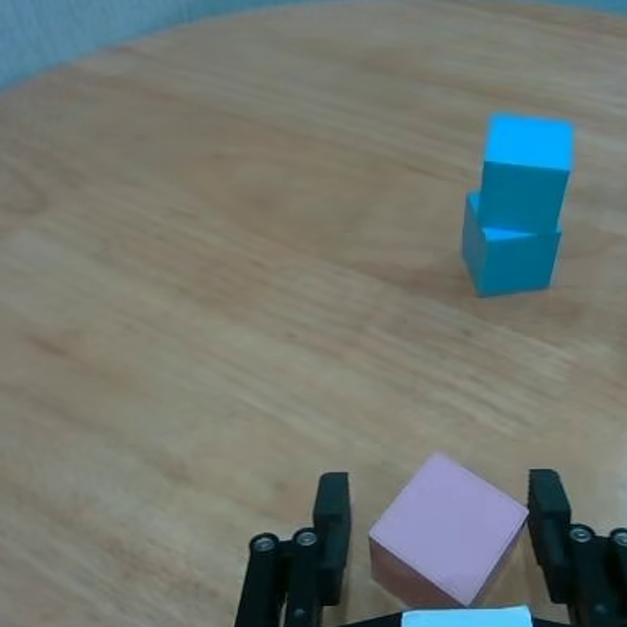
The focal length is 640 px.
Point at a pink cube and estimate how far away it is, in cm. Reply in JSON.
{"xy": [445, 533], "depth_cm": 16.0}
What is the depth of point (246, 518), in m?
0.195
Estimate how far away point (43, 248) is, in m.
0.277
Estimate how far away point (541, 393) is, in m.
0.227
